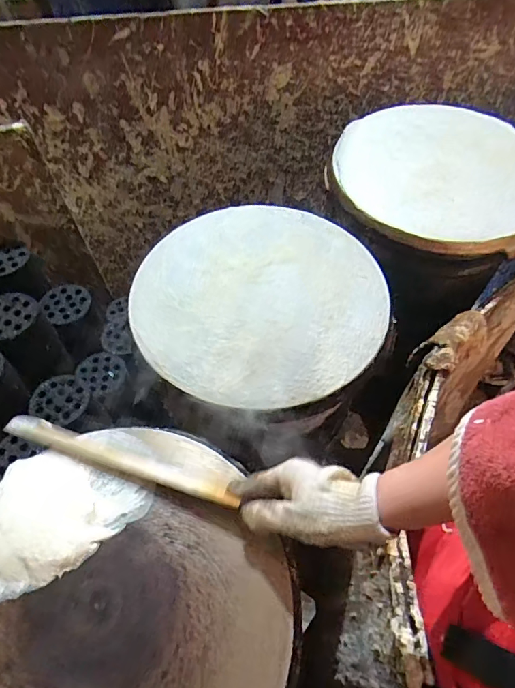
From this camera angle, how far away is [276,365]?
0.598 metres

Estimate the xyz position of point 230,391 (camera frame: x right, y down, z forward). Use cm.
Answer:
(-3.5, 6.3, 57.5)

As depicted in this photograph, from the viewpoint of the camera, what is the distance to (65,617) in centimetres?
43.5

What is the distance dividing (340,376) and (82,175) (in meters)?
0.906

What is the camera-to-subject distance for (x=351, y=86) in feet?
3.425

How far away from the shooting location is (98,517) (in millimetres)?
483

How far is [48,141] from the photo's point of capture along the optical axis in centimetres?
104.5

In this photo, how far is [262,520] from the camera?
42.7cm

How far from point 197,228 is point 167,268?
4.37 inches

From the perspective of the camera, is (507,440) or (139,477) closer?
(507,440)

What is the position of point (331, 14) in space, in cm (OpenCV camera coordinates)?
(15.1, -67.3, 91.3)

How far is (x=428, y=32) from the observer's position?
3.213ft

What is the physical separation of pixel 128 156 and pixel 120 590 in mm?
997

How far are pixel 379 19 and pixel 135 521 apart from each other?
1.046 m

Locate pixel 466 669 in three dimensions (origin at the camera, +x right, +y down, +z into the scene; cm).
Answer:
(18.7, 29.2, 39.3)

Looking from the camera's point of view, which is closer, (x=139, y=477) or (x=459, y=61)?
(x=139, y=477)

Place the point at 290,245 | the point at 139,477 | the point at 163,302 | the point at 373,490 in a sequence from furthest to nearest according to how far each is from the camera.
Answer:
the point at 290,245 → the point at 163,302 → the point at 139,477 → the point at 373,490

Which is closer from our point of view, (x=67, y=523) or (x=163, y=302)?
(x=67, y=523)

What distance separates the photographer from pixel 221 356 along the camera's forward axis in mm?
604

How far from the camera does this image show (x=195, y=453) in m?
0.534

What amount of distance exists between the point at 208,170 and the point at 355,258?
0.627 metres

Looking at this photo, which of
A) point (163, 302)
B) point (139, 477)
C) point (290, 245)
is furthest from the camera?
point (290, 245)

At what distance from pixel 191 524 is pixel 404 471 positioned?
23.9cm
